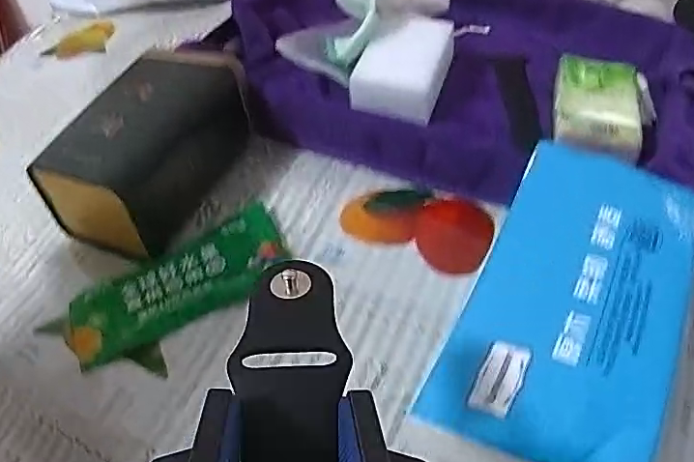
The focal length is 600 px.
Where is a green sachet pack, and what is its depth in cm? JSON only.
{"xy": [181, 296], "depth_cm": 30.9}
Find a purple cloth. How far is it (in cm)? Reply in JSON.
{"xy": [471, 83], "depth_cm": 38.1}
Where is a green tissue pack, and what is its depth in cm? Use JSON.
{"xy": [596, 102], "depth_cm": 31.4}
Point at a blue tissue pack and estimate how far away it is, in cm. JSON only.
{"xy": [567, 325], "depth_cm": 19.5}
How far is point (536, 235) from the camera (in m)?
0.226
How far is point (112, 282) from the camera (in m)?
0.322
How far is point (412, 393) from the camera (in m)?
0.255
